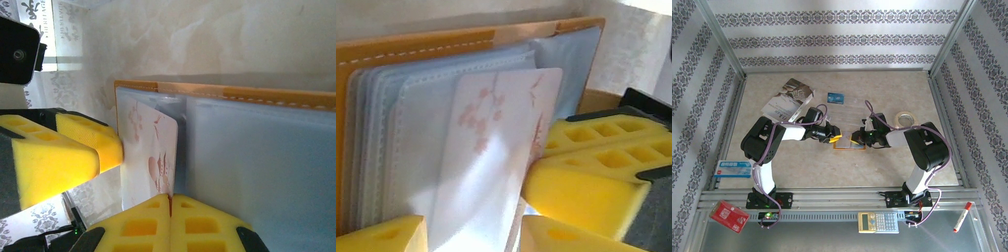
1. Depth to the pale credit card at (498, 139), please.
[1] 0.068 meters
[2] 0.307 meters
[3] 0.186 meters
[4] 0.113 meters
[4]
2. Report the depth value at the spot at (412, 57).
[1] 0.079 meters
[2] 0.160 meters
[1]
3. which one is more distant the spot at (340, 207) or the spot at (612, 89)
[1] the spot at (612, 89)
[2] the spot at (340, 207)
[1]
4. Roughly how far is the spot at (380, 233) from the pale credit card at (498, 139) in the actual scene?
[1] 0.010 meters
[2] 0.021 meters
[3] 0.045 meters
[3]
